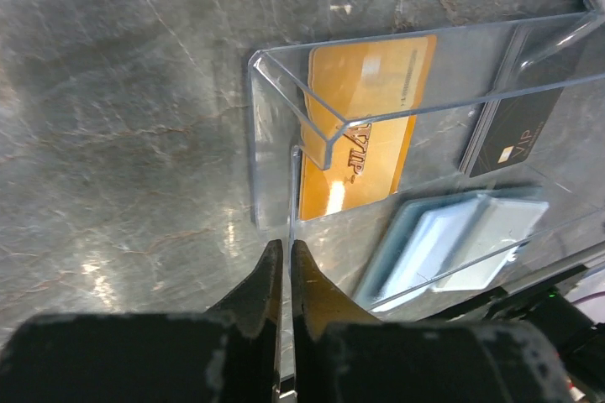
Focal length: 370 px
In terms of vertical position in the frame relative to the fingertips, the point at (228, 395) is further down.
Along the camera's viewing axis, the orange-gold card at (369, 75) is 15.8 centimetres out.
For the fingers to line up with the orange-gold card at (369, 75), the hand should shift 3.6 centimetres right.
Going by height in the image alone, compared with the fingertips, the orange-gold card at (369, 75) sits higher.
